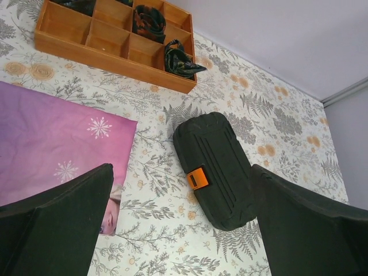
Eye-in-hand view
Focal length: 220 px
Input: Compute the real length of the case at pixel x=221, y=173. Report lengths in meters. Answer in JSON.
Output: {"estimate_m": 0.241}
